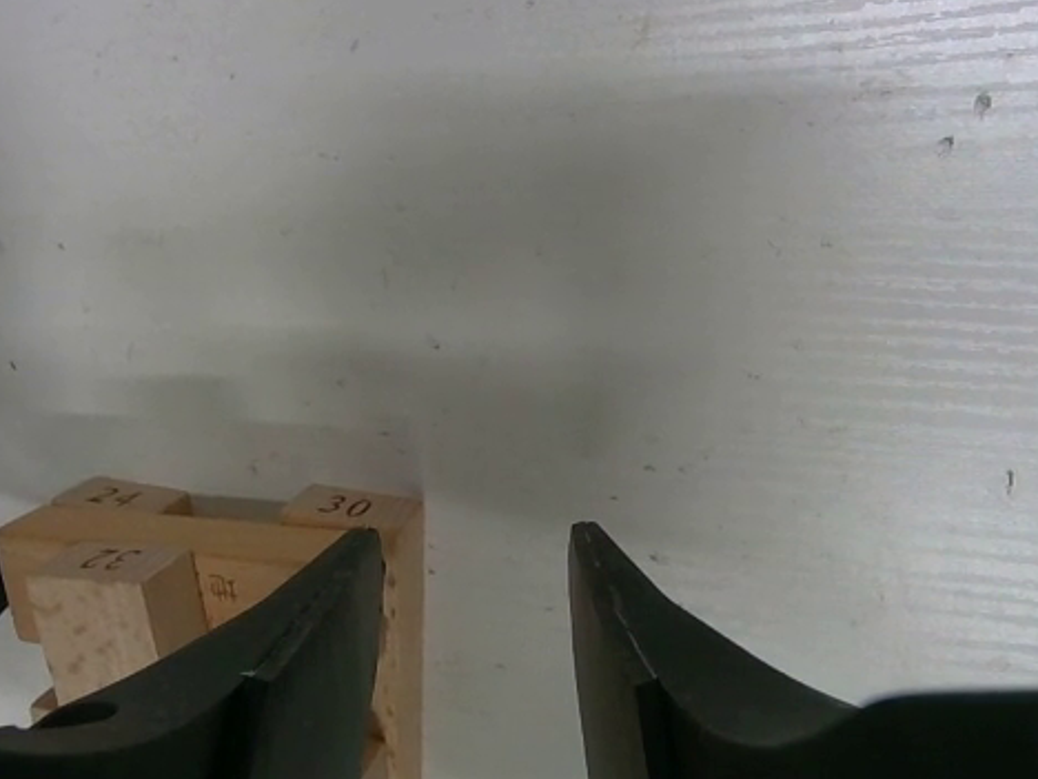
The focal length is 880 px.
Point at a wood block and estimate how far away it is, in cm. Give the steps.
Pixel: (114, 606)
Opposite edges: (40, 633), (196, 588)
Size in pixels = √((196 - 40)² + (633 - 588)²) = 162 px
True size ≈ 2.8 cm
Distance = focal length · true size / size in pixels = 880 · 2.8 / 162 = 15.2 cm
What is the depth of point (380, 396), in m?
0.168
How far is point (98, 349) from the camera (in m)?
0.182
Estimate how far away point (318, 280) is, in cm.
16.4
